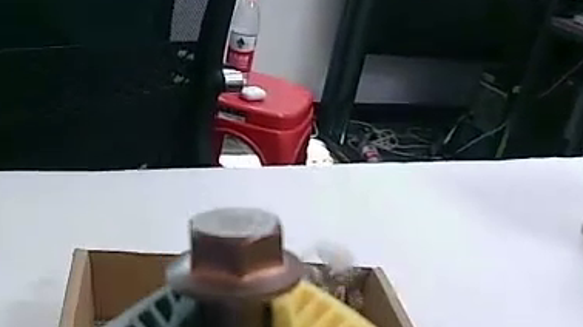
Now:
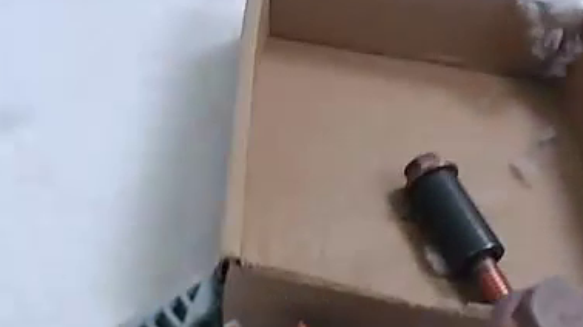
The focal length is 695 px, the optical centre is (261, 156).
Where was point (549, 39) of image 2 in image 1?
[336, 292]
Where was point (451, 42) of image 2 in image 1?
hidden
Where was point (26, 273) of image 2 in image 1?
out of view
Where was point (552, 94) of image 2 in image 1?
out of view
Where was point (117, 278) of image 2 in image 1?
out of view
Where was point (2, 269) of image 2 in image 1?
out of view
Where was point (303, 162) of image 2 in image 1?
out of view
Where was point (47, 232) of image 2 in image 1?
out of view
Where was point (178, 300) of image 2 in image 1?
on the gripper
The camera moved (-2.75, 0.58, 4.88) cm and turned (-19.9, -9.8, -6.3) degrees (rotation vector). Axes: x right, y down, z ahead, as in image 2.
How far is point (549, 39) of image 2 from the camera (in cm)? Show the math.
Match in image 1: (336, 292)
Lens distortion: small
Without the rotation = (336, 292) rotated by (19.9, 9.8, 6.3) degrees = (457, 63)
Disparity in x = 457 - 549 = -92 px
Pixels from centre = 457 - 261 = 196 px
Depth = (focal length · move right - pixels from centre · move ahead) / disparity = (695 · (-2.75) - 196 · 4.88) / (-92) = (-1911.25 - 956.48) / (-92) = -2867.73 / (-92) = 31.2 cm
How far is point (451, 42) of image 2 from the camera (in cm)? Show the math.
Match in image 1: hidden, so can't triangulate
Depth by eye ≈ 31.9 cm
